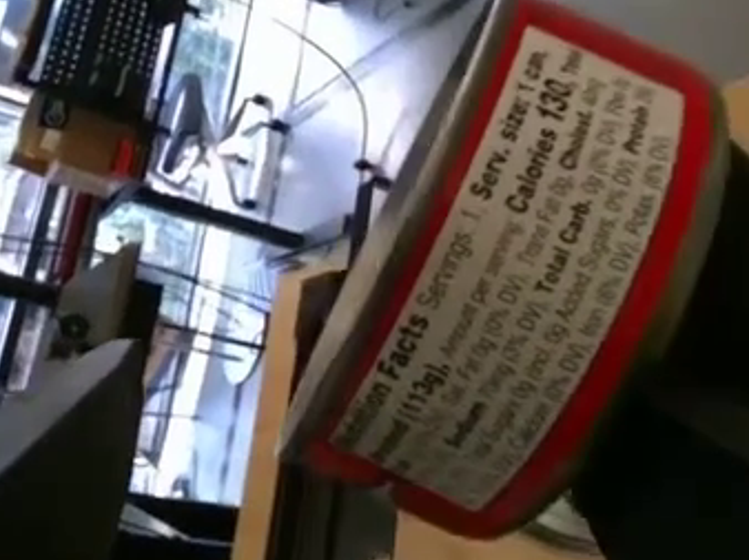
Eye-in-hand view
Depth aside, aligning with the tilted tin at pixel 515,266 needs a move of 1.5 centimeters to the right and 2.6 centimeters up.
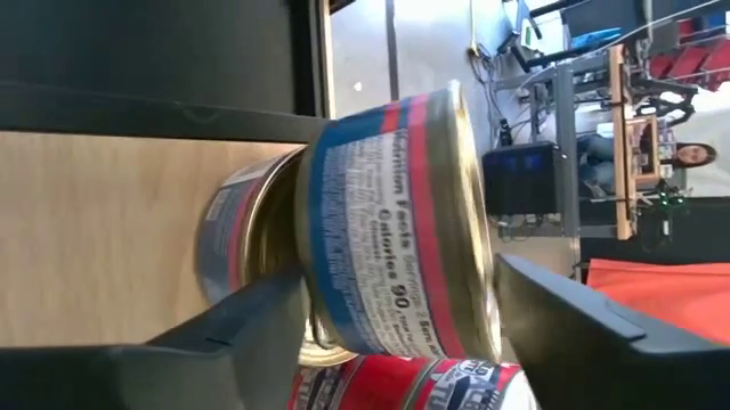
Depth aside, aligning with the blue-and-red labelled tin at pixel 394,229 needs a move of 0.5 centimeters to the left and 1.7 centimeters up.
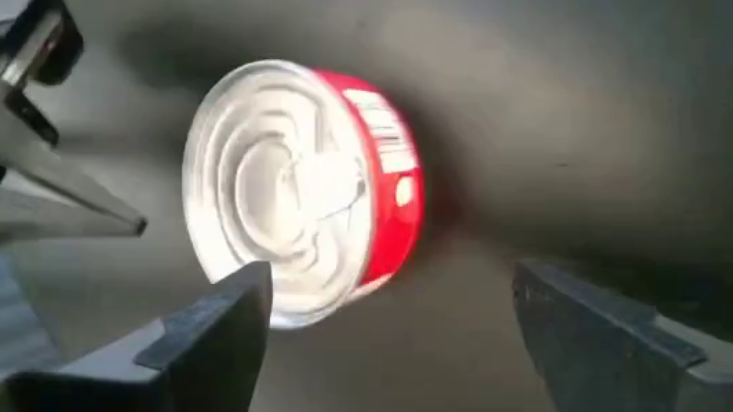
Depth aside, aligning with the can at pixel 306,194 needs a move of 2.6 centimeters to the left and 0.8 centimeters up.
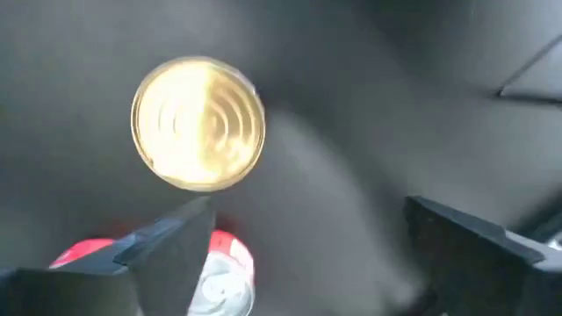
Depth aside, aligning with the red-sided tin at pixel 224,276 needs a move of 6.0 centimeters to the left and 11.7 centimeters down.
